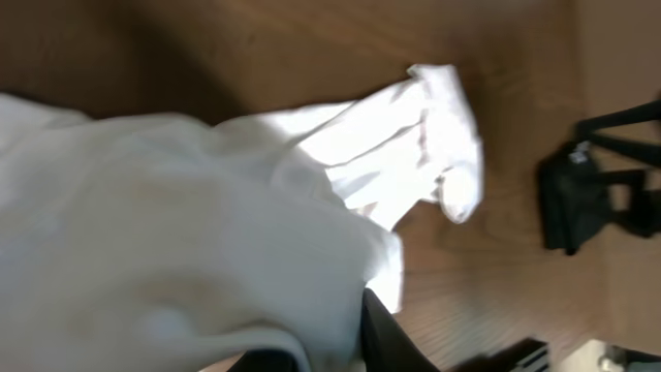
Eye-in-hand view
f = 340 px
L/R offset to the white cloth at column 122, row 293: 11.0cm to the left
the white cloth at column 122, row 293 depth (from camera): 17.4cm
